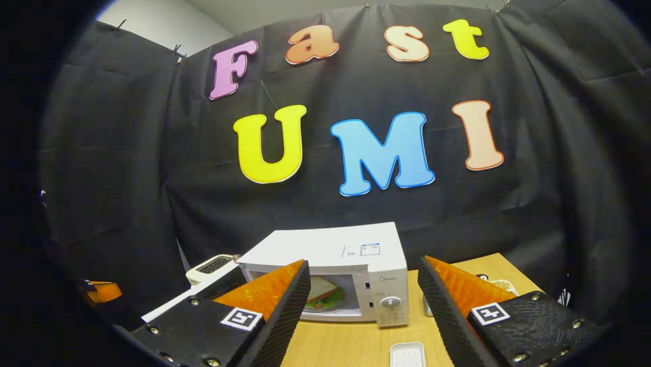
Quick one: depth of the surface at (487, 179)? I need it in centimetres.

Its depth is about 62.9 cm.

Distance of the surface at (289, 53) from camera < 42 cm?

nope

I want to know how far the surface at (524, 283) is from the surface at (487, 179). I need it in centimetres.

Around 45.3 cm, point to point.

